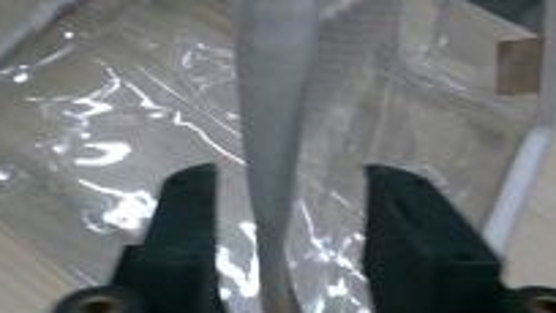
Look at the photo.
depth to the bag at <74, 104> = 279mm
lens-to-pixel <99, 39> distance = 307mm
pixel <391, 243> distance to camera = 91mm
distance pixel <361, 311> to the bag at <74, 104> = 162mm
